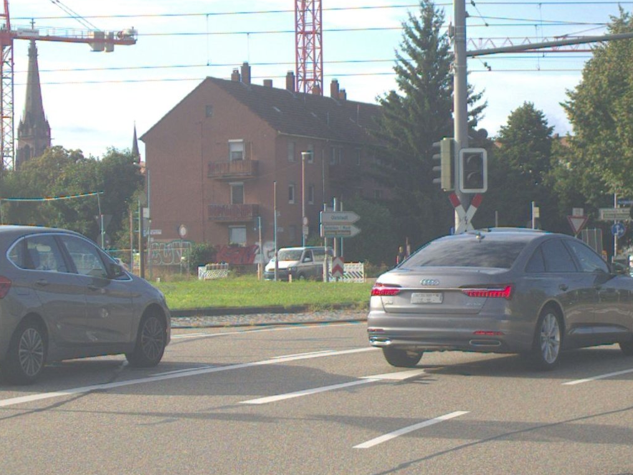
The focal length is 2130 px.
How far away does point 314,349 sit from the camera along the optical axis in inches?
1007

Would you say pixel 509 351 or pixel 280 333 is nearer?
pixel 509 351

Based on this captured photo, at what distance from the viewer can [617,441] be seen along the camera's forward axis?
15.6 m

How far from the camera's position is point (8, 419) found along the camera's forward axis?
17.1 meters

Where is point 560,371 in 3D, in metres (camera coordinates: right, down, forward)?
(2.52, 1.38, 22.09)

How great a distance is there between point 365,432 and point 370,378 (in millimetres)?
5025

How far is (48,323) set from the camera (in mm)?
21053

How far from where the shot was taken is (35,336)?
67.9 feet

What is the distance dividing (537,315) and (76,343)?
468 cm

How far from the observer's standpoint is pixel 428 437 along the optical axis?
15.9 metres

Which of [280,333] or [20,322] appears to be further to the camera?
[280,333]

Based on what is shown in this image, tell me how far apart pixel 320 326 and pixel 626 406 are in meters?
12.8

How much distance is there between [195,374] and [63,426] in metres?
5.41

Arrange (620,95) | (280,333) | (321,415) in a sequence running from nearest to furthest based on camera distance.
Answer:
(321,415), (280,333), (620,95)

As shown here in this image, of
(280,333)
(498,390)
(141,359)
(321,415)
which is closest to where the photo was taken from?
(321,415)

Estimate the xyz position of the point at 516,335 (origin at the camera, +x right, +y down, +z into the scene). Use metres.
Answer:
(2.00, 0.97, 21.41)

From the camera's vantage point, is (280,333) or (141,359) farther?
(280,333)

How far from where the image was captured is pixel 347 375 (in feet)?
70.7

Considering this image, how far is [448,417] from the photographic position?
17359 mm

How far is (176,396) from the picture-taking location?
753 inches

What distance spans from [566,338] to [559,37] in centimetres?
2573

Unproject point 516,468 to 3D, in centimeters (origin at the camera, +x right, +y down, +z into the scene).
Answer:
(130, 149, 1389)

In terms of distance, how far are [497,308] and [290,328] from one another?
884 centimetres
